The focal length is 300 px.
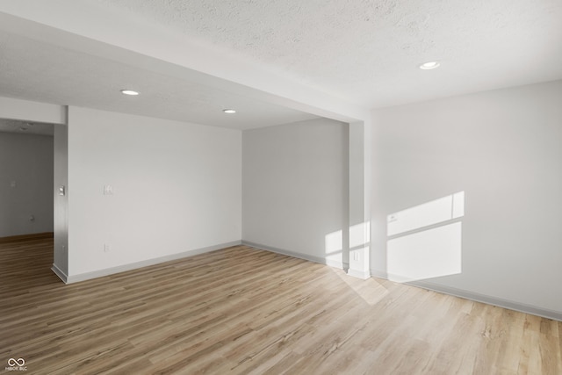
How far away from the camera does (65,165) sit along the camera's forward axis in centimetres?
409

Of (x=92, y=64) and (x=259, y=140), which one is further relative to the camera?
(x=259, y=140)

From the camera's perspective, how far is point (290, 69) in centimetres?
267

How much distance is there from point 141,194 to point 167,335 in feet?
8.82

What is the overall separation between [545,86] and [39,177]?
30.7 feet

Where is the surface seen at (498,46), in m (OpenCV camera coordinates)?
(1.62, -1.05, 2.21)

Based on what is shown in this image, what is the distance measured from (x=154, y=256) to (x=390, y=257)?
12.2ft

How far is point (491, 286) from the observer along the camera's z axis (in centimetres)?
337

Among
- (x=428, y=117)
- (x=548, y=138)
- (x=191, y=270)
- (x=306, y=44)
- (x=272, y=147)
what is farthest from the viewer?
(x=272, y=147)

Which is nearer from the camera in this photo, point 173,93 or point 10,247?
point 173,93

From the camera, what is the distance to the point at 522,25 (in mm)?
1905

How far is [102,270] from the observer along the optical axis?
432 cm

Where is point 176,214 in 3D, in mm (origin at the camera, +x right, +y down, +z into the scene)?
(-1836, 480, 5242)

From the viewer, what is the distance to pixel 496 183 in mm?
3307

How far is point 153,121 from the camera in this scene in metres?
4.89

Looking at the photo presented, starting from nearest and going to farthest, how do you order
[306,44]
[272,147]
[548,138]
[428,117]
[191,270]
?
[306,44]
[548,138]
[428,117]
[191,270]
[272,147]

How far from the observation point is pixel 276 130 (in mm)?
5570

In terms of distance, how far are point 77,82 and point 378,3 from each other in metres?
2.96

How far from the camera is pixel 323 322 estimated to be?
298 cm

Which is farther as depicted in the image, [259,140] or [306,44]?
[259,140]

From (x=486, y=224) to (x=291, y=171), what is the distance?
3009mm

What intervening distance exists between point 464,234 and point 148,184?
459cm

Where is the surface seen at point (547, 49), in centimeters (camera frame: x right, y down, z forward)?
(204, -106, 228)
